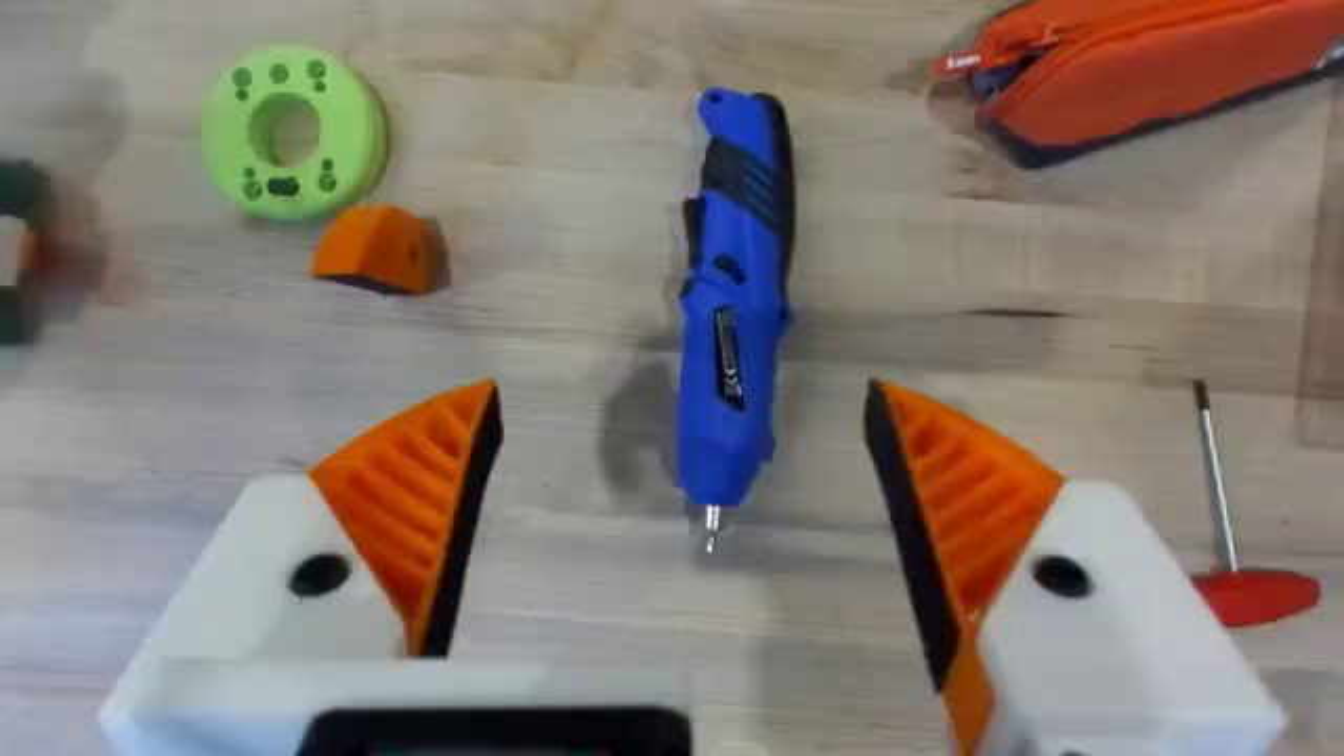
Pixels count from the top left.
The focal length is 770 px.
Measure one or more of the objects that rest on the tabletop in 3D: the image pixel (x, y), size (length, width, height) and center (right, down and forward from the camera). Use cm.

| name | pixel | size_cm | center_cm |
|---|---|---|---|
| orange plastic block | [376, 248] | [3.8, 2.7, 8.8] | [-13.4, -5.9, 36.2] |

